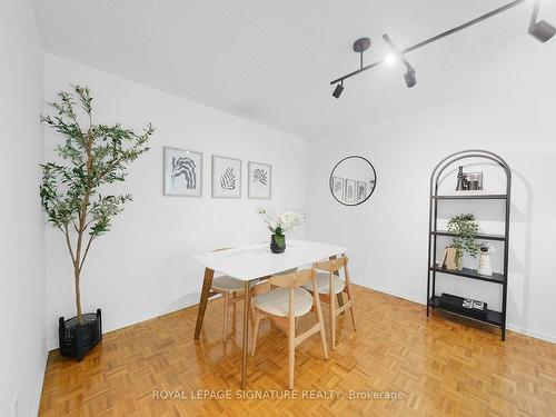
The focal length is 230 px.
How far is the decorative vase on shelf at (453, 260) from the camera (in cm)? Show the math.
Edges: (451, 247), (451, 270)
Actual size ≈ 26.8 cm
Apparent size = 270 - 247 = 23 px
Distance from the camera = focal length * actual size / apparent size = 230 * 26.8 / 23 = 268.0 cm
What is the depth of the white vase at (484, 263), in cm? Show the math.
Edges: (487, 247), (484, 276)
Actual size ≈ 30.9 cm
Apparent size = sqrt((487 - 484)^2 + (276 - 247)^2) = 29 px
Distance from the camera = focal length * actual size / apparent size = 230 * 30.9 / 29 = 245.1 cm
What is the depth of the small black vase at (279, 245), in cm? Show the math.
Edges: (278, 234), (278, 253)
Actual size ≈ 19.6 cm
Apparent size = 253 - 234 = 19 px
Distance from the camera = focal length * actual size / apparent size = 230 * 19.6 / 19 = 237.3 cm
